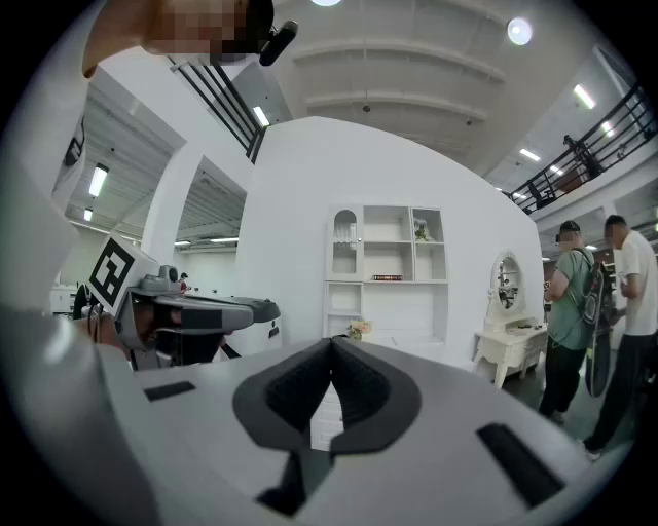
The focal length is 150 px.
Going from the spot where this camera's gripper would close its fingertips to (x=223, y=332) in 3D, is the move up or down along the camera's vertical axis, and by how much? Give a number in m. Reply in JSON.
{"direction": "down", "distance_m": 0.024}

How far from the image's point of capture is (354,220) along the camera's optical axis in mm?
1261

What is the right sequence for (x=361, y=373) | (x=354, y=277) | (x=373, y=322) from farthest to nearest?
(x=373, y=322)
(x=354, y=277)
(x=361, y=373)

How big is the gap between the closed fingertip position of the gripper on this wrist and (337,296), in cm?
135.7

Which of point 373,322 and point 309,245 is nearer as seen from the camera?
point 373,322

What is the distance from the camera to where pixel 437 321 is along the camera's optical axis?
47.04 inches

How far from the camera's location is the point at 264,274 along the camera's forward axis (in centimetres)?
157.1

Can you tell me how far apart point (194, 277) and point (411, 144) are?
5873 millimetres

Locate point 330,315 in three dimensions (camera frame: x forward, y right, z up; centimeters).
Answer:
(120.1, -2.1, -42.6)

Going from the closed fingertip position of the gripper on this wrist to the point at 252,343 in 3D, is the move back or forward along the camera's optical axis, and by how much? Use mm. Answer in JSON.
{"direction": "forward", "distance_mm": 787}

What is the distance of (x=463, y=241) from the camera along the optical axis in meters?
1.337

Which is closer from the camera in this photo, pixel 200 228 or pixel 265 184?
pixel 265 184

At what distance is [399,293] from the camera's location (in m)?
1.365

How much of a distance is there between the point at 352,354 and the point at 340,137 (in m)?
2.382

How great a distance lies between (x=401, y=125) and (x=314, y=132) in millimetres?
1532

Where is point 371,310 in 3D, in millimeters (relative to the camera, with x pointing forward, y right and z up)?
(1373, 352, -444)

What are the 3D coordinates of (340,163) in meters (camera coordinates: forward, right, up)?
(1.649, 0.089, 1.161)

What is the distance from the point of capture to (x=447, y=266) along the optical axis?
1.104 metres

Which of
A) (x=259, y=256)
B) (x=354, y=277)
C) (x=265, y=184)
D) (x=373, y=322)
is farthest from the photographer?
(x=265, y=184)

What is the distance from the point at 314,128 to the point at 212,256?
401.5cm

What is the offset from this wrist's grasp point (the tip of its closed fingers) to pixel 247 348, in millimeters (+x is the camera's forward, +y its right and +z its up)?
(764, -558, -515)

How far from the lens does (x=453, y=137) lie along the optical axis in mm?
2000

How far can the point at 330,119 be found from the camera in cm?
183.4

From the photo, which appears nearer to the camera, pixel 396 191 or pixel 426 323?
pixel 426 323

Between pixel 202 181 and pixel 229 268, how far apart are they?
2.416m

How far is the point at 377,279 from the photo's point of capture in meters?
1.183

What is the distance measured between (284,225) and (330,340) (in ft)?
5.475
